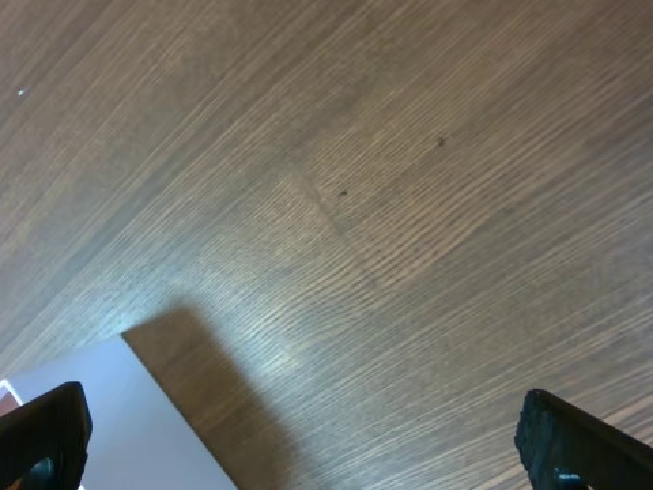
### Let me know the depth of the point at x=430, y=350.
Around 26.1cm

### what depth is the point at x=558, y=364 at
Around 24.4cm

### which one is more distant the point at x=456, y=128 or the point at x=293, y=415
The point at x=293, y=415

### What distance separates the point at x=319, y=219 from the camera?
Around 27.2cm

